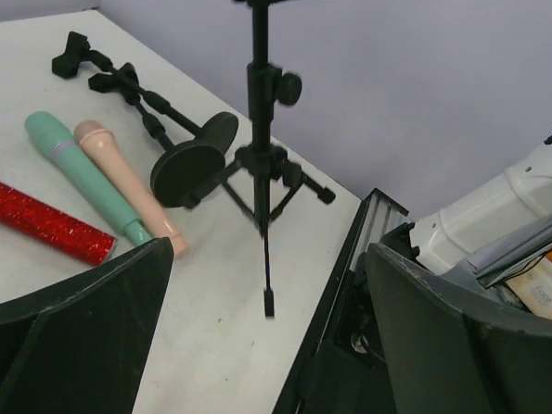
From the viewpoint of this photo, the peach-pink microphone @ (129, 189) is 47.6 cm away.
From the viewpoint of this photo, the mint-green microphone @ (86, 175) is 45.9 cm away.
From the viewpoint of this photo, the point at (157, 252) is 13.5 cm away.
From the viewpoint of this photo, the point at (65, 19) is 69.9 cm away.
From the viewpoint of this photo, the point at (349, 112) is 73.4 cm away.
